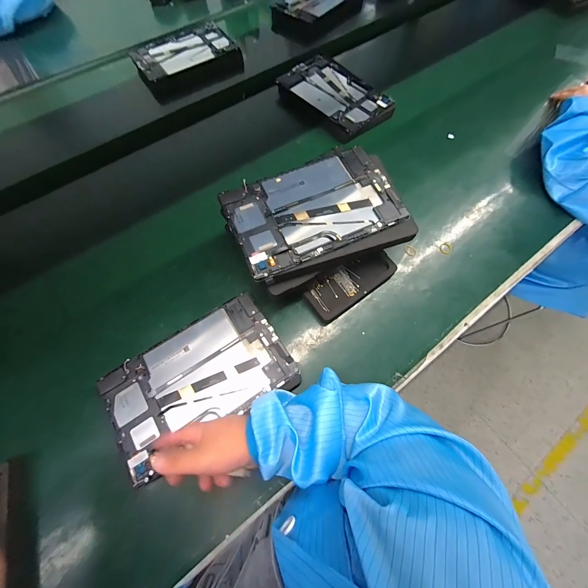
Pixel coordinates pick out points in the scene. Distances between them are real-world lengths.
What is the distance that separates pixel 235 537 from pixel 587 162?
81.9 centimetres

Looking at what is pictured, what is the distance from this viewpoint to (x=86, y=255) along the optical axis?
19.25 inches

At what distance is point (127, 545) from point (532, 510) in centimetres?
133.8

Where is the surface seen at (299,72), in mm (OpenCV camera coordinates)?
(14, -518, 612)

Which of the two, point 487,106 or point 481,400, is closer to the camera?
point 487,106

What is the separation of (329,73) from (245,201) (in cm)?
47.8

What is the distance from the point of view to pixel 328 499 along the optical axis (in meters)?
0.237

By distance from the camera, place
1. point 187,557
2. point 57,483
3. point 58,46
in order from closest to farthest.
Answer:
1. point 187,557
2. point 57,483
3. point 58,46

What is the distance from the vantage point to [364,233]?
36.8 centimetres

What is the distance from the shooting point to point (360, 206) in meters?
0.384

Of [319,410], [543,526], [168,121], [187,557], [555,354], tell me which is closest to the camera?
[319,410]

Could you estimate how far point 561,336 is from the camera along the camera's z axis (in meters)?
1.165

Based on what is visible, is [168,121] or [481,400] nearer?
[168,121]

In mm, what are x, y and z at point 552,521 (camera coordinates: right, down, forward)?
(926, 813, 938)

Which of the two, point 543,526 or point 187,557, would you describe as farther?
point 543,526

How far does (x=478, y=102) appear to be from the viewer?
1.982 feet

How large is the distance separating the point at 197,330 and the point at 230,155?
18.93 inches

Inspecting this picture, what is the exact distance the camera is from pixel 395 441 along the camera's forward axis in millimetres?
239

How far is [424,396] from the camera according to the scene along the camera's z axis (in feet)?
3.572

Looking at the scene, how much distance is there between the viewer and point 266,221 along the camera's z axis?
1.223 ft

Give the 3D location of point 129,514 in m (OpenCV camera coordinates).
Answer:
(-0.206, 0.275, 0.327)

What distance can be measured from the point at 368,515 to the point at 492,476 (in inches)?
4.79

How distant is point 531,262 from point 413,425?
42.6cm
